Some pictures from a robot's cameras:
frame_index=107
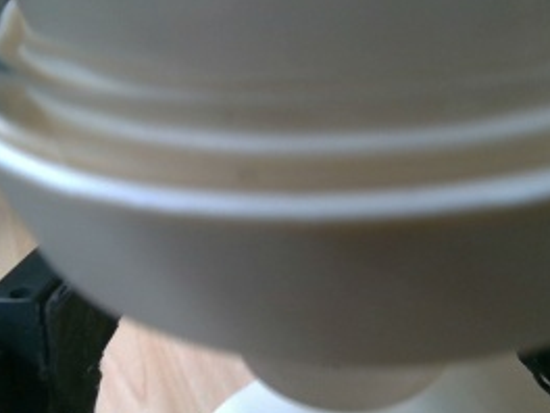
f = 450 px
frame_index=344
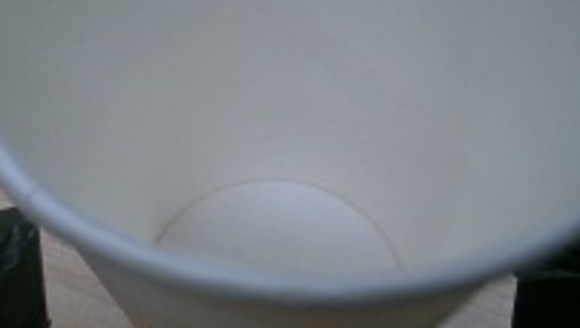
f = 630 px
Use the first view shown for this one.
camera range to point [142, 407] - 21.4 cm.
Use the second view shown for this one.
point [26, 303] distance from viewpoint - 8.0 cm.
